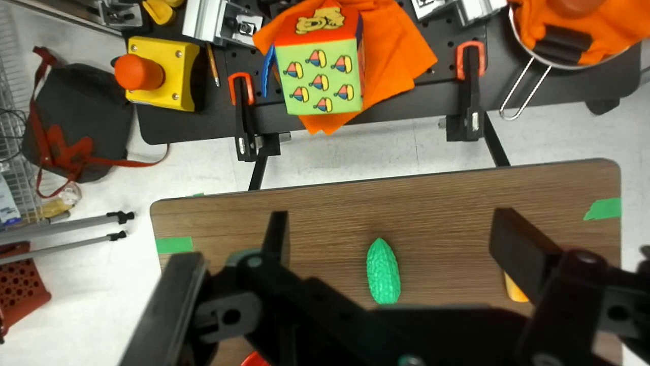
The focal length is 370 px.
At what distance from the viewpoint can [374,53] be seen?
1.402ft

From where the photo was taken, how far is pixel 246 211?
53.9cm

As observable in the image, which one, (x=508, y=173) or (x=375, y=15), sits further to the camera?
(x=508, y=173)

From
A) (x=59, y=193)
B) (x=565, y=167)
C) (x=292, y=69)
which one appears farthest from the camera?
(x=59, y=193)

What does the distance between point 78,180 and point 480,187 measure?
132.6 centimetres

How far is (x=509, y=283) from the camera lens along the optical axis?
1.565ft

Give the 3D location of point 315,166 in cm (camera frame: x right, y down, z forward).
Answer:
(-3.1, -5.6, 120.4)

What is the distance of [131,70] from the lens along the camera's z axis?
0.398 metres

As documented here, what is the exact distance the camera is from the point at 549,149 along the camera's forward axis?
1.088 m

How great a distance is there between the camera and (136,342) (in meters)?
0.083

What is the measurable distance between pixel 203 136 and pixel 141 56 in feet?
0.390

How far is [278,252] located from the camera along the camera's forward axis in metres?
0.123

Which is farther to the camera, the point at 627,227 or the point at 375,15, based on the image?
the point at 627,227

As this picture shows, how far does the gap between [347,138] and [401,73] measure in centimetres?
74.2

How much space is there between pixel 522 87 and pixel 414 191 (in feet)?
0.576

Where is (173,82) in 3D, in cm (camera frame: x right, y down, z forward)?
(-17.8, -12.0, 43.9)

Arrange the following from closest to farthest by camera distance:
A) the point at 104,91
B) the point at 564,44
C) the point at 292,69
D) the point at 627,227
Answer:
the point at 292,69 → the point at 564,44 → the point at 627,227 → the point at 104,91

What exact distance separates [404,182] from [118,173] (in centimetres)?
121.1

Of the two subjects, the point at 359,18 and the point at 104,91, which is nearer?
the point at 359,18

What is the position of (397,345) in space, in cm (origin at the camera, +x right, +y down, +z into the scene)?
(1.4, 3.2, 7.3)

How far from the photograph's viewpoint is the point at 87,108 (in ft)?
4.041

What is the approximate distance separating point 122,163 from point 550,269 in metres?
1.393

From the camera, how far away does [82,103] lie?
122.9 centimetres
